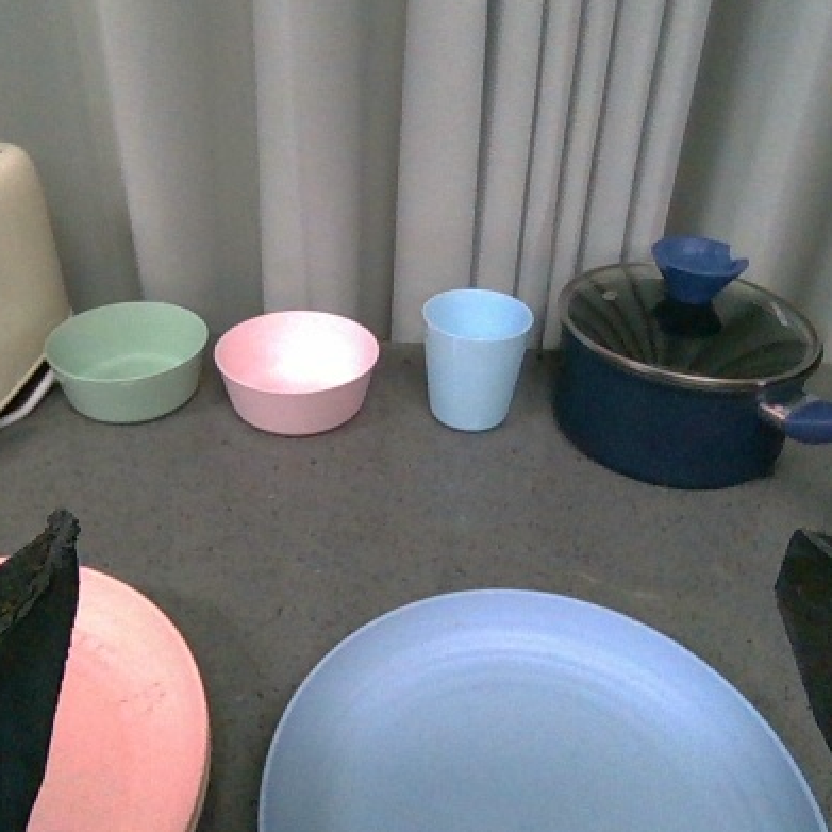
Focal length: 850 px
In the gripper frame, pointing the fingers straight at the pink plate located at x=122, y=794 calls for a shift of 0.105 meters to the left and 0.263 meters down.
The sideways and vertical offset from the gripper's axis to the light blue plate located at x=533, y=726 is 0.075 meters to the right and 0.269 meters down.
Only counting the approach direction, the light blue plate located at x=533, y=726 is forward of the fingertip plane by 0.177 meters.
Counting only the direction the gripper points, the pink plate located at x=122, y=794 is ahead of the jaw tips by 0.139 meters.
